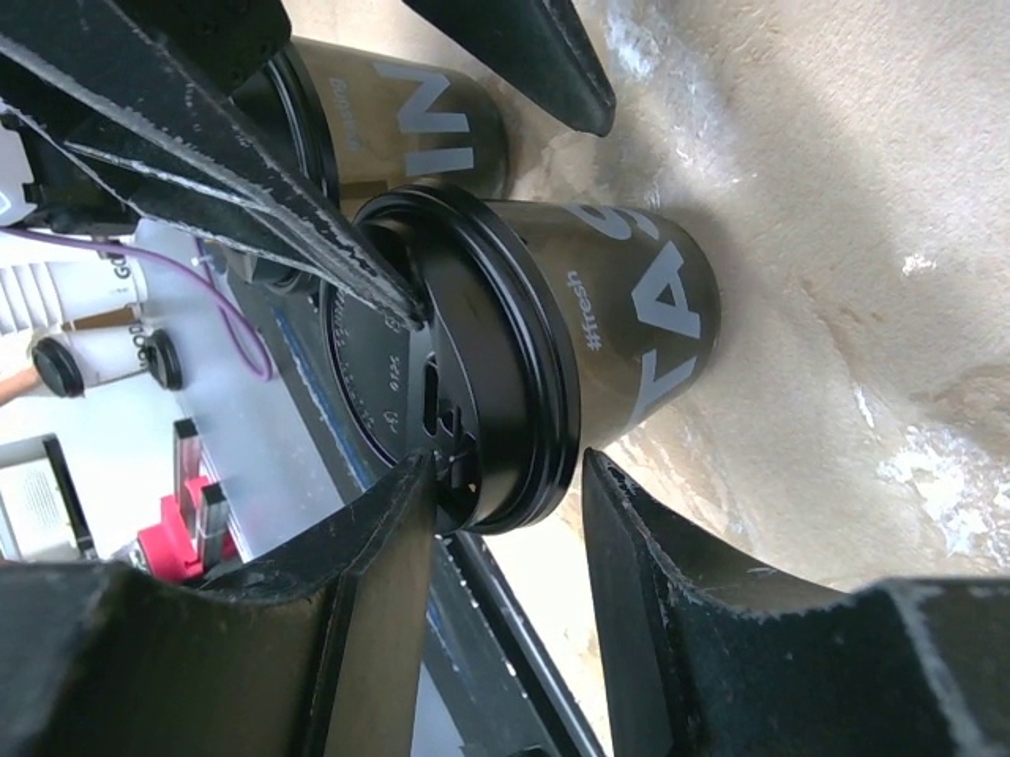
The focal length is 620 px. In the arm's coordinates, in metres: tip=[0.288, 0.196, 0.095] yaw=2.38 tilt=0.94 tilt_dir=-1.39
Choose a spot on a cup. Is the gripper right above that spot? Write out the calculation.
Cup: at (573, 314)
Where the gripper would land: (511, 462)
Offset right in the image: about 0.006 m
Offset up in the image: about 0.035 m
Image right, in the arm's axes = (cos(yaw), sin(yaw)) = (cos(2.38), sin(2.38)) = (-0.724, 0.690)
Image up, in the arm's axes = (-sin(yaw), cos(yaw)) = (-0.690, -0.724)
Move = offset right * image right + offset up * image up = 0.006 * (-0.724, 0.690) + 0.035 * (-0.690, -0.724) = (-0.028, -0.021) m
Target = tip + move = (0.288, 0.196) + (-0.028, -0.021) = (0.260, 0.175) m
Distance to move = sqrt((-0.028)^2 + (-0.021)^2) = 0.035 m
Lined up (within 0.02 m)? 0.035 >= 0.02, so no
